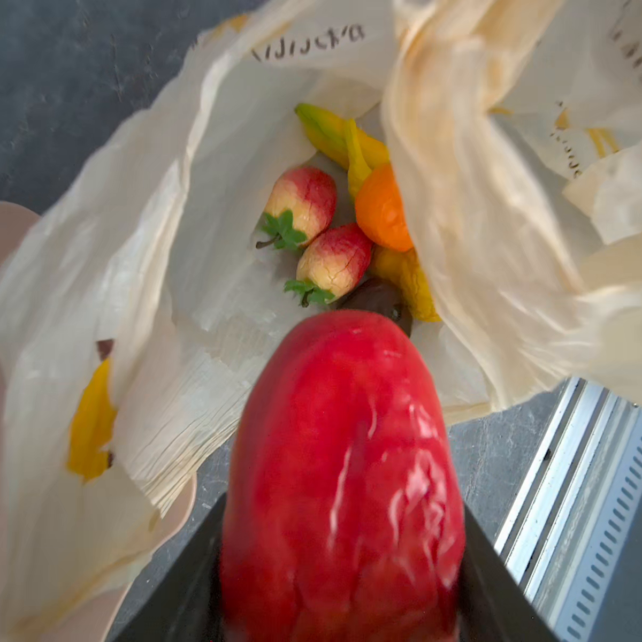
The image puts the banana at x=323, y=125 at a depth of 29.5cm.
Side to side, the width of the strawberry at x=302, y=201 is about 5.0cm.
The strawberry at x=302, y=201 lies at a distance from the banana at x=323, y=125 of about 7.6cm.
